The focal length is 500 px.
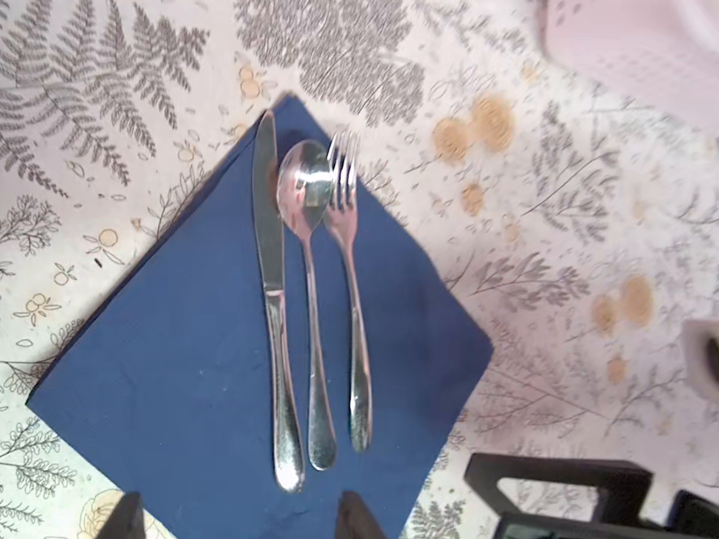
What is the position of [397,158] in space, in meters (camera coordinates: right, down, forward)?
(0.019, -0.064, 0.317)

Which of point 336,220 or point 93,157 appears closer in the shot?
point 93,157

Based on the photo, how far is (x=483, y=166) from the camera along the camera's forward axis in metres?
0.36

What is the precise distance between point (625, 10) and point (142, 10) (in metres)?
0.27

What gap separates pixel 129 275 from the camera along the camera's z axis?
22.0 cm

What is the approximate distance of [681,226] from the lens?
48.2 cm

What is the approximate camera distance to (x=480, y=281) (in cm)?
35.2

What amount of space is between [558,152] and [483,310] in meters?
0.13

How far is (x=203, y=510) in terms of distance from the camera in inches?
9.44

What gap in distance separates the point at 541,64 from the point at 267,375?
292 millimetres

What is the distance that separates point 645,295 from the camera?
451 millimetres

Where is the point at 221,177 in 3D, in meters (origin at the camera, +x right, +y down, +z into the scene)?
(-0.073, -0.044, 0.247)

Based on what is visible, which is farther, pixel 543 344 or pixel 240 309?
pixel 543 344

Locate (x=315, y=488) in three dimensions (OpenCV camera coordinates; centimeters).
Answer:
(-2.7, 10.9, 27.6)

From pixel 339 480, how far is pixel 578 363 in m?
0.20

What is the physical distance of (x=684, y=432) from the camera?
0.47m

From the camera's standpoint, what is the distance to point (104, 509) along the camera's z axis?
0.22 meters

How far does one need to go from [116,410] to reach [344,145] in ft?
0.60

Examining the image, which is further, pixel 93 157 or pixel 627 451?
pixel 627 451

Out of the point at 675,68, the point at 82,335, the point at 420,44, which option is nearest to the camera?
the point at 82,335

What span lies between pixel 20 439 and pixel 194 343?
86 mm

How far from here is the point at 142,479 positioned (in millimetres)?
219

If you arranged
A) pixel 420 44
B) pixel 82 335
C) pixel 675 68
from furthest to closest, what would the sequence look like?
pixel 675 68 > pixel 420 44 > pixel 82 335
